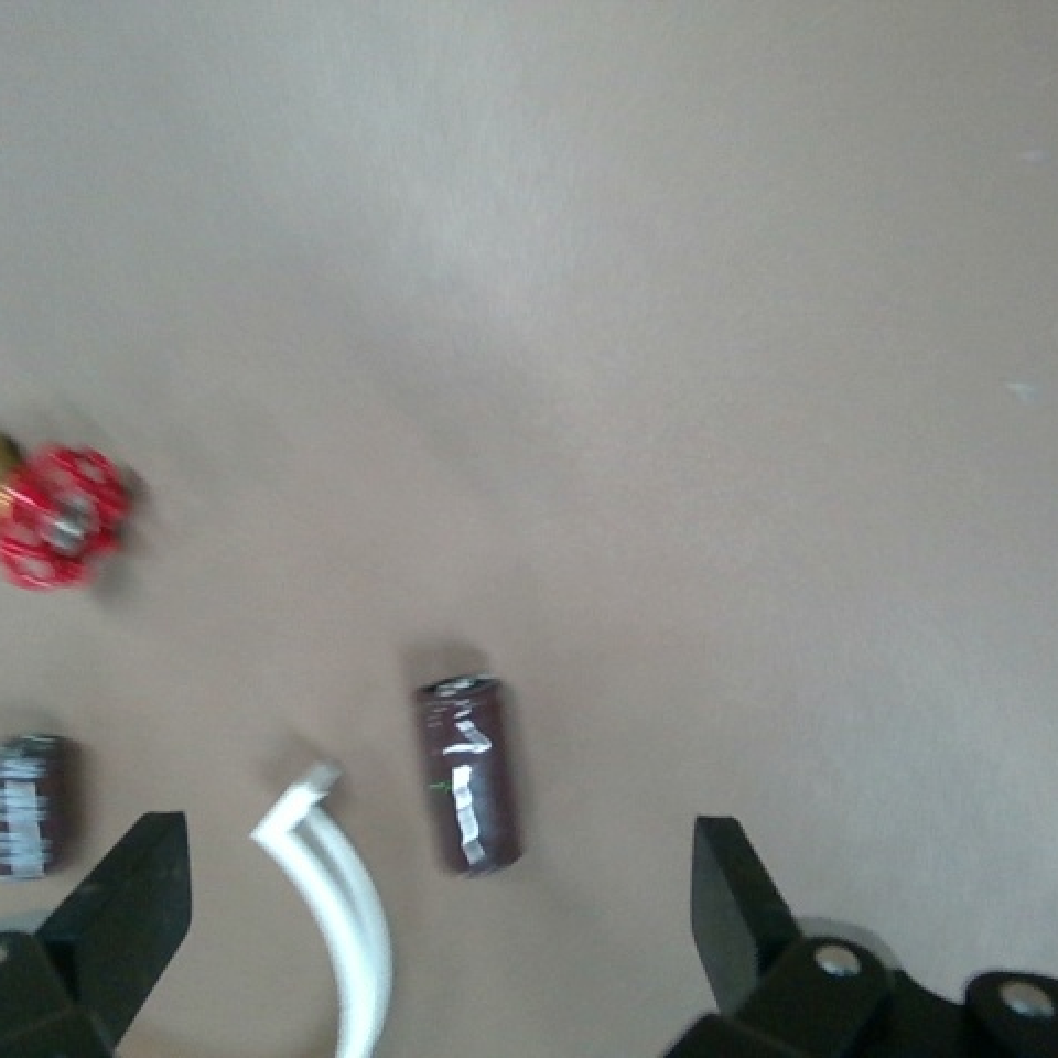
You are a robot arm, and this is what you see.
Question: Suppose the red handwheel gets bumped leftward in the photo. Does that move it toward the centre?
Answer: no

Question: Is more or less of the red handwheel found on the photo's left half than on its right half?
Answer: more

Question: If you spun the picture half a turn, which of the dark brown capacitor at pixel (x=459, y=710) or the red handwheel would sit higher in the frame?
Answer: the dark brown capacitor

